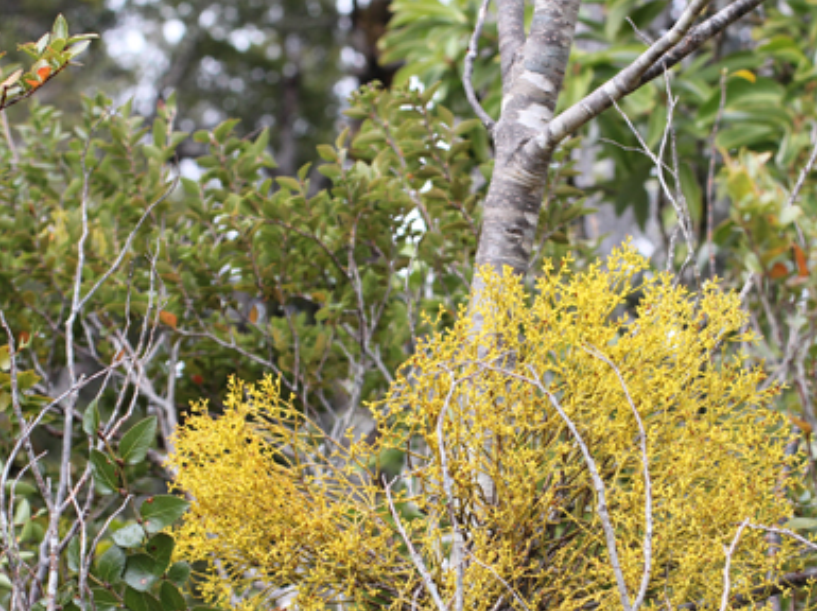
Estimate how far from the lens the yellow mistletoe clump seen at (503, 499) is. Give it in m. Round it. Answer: 1.04 m
